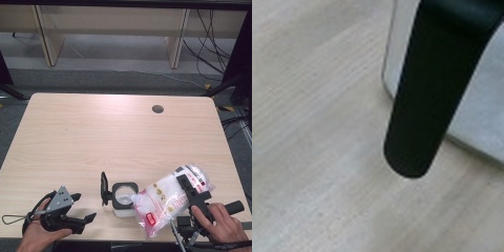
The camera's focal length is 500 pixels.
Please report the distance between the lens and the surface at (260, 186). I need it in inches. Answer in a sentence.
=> The camera sees the surface at (260, 186) at a depth of 6.4 inches.
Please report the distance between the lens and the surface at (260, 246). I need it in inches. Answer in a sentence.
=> The camera sees the surface at (260, 246) at a depth of 5.9 inches.
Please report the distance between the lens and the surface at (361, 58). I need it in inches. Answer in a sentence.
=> The camera sees the surface at (361, 58) at a depth of 8.3 inches.
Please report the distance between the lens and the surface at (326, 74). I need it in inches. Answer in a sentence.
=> The camera sees the surface at (326, 74) at a depth of 7.9 inches.
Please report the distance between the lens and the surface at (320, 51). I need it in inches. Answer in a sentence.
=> The camera sees the surface at (320, 51) at a depth of 8.3 inches.
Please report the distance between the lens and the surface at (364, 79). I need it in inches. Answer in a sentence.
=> The camera sees the surface at (364, 79) at a depth of 8.0 inches.
